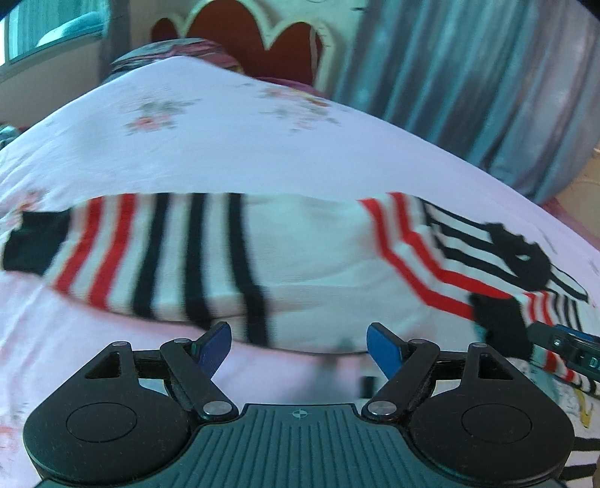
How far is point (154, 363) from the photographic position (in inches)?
3.30

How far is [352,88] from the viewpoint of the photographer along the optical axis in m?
1.288

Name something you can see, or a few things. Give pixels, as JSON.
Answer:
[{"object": "black cuff", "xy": [33, 244]}]

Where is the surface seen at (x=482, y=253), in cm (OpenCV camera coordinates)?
(22.4, -0.8, 29.5)

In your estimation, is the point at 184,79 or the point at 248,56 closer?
the point at 184,79

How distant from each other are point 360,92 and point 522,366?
1.484m

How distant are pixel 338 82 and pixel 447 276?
143.6 cm

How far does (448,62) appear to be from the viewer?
38.81 inches

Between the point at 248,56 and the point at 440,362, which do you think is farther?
the point at 248,56

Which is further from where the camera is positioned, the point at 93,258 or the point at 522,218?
the point at 522,218

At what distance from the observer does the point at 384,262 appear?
24.4cm

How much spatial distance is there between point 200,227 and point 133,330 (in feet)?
0.350

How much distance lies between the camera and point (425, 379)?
7.4cm

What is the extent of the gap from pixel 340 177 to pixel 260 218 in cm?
13.4

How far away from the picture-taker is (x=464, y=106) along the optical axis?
1.110m

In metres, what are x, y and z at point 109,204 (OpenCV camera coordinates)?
(-0.184, -0.054, 0.222)

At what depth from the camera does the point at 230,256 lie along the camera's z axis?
219 mm

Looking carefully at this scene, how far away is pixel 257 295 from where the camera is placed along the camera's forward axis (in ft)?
0.621
